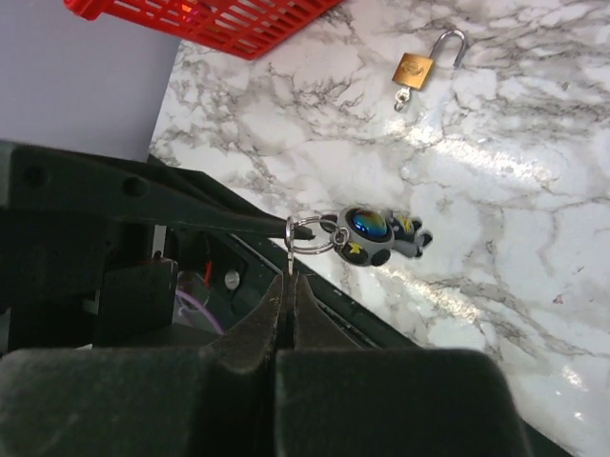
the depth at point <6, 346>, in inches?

6 inches

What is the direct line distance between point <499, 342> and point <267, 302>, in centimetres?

31 centimetres

